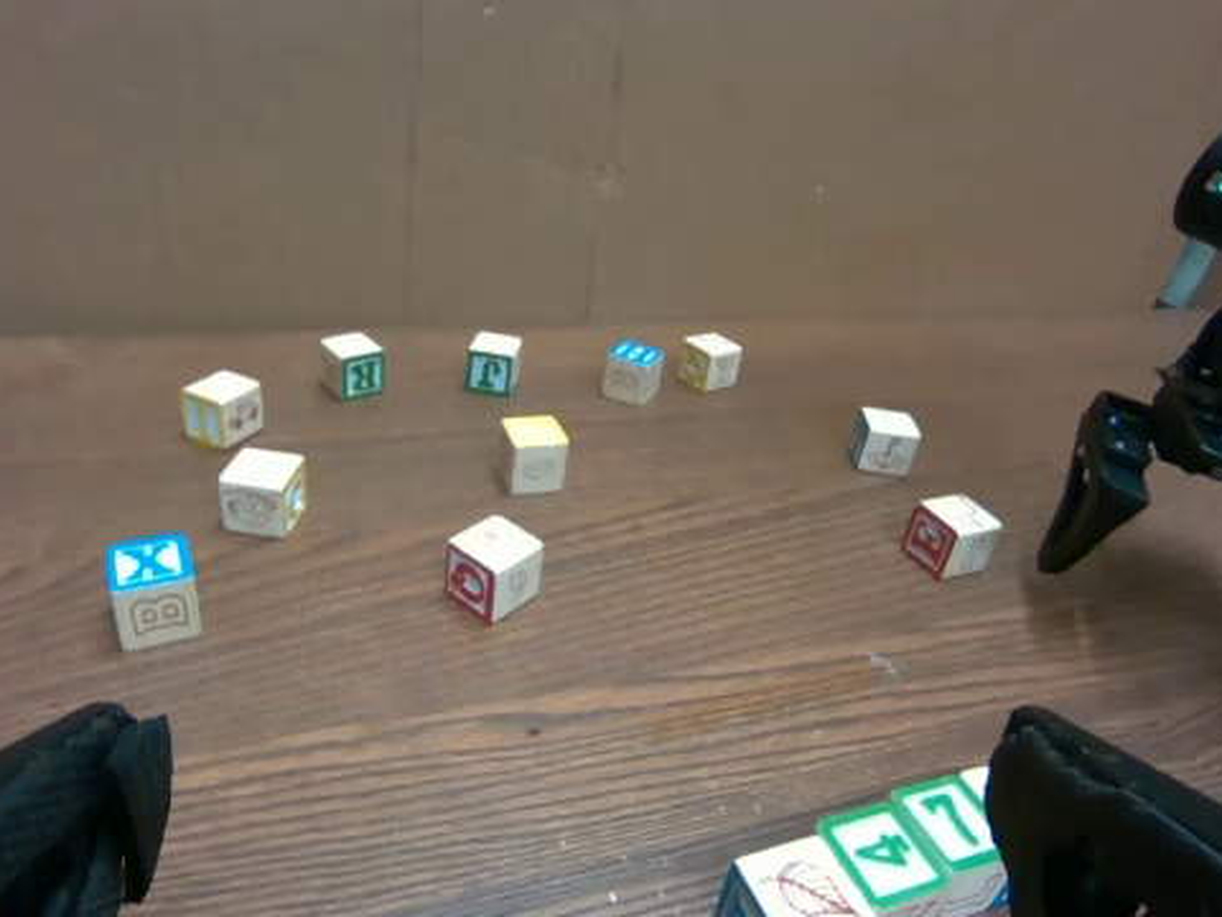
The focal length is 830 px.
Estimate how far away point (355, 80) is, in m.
0.54
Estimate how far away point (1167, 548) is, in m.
0.47
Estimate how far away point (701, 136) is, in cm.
63.2
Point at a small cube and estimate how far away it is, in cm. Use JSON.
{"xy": [497, 556], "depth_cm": 35.0}
